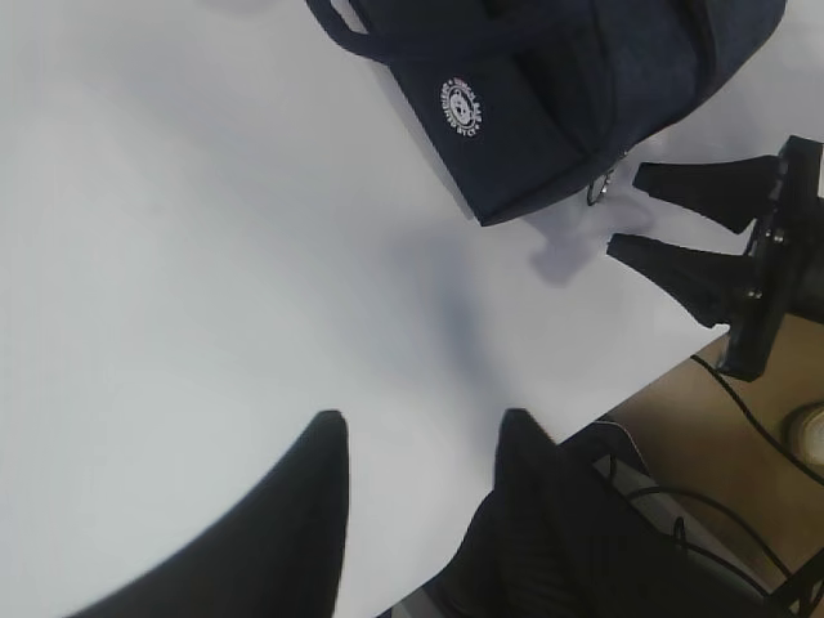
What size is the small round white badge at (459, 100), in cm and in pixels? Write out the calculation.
Physical span ≈ 3.5 cm
Edges: (452, 78), (471, 137)
Span in pixels = sqrt((471 - 452)^2 + (137 - 78)^2) = 62 px
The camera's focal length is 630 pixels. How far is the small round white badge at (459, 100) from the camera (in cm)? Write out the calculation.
Distance = focal length * physical span / span in pixels = 630 * 3.5 / 62 = 35.6 cm
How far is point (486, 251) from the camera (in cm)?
44.3
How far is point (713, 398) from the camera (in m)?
1.383
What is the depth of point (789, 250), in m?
0.288
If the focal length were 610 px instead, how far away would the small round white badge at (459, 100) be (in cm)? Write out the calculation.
Distance = focal length * physical span / span in pixels = 610 * 3.5 / 62 = 34.4 cm
